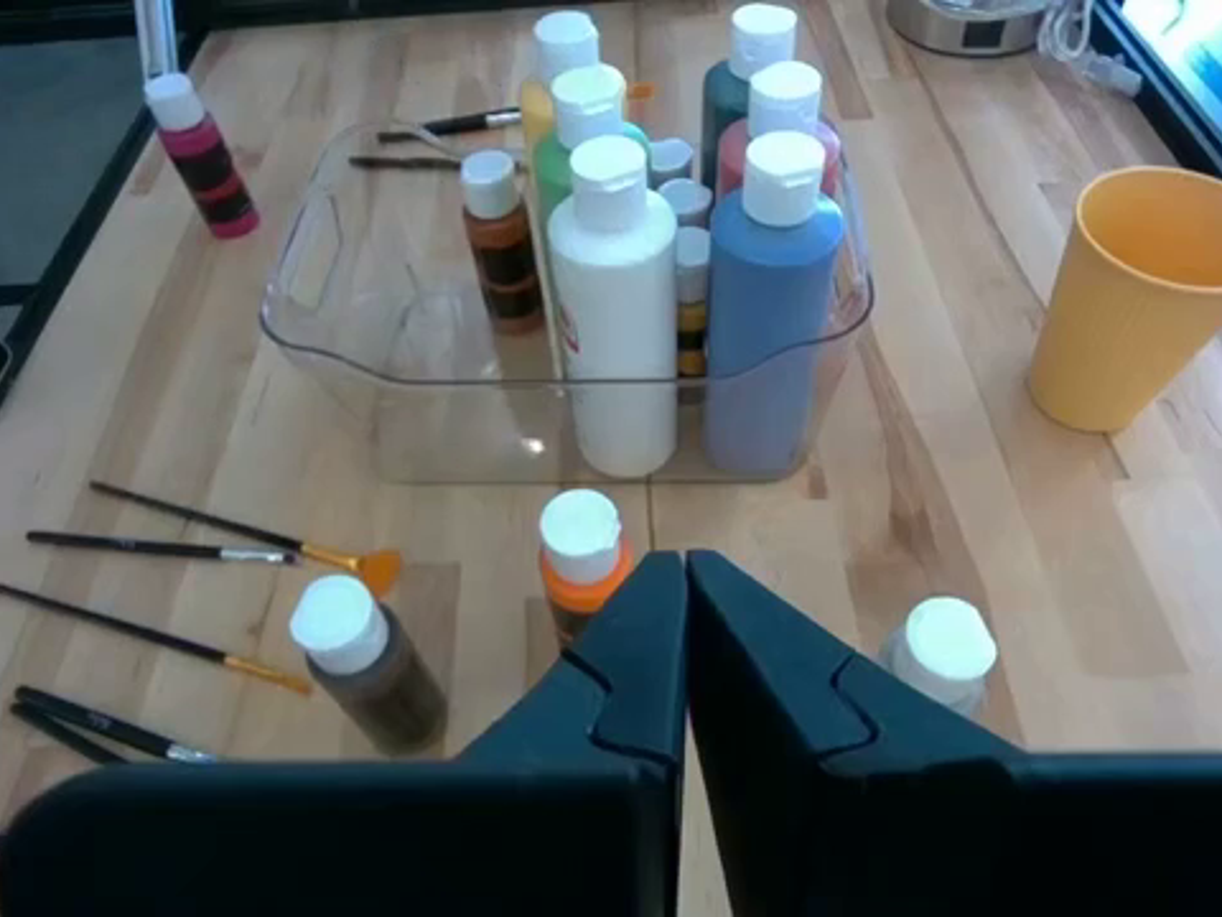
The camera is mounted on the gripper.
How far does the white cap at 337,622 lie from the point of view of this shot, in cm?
26.1 centimetres
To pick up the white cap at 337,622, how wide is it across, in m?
0.032 metres
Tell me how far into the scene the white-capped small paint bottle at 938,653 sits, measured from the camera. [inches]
9.6 inches
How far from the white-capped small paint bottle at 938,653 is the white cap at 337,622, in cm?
18.6 centimetres
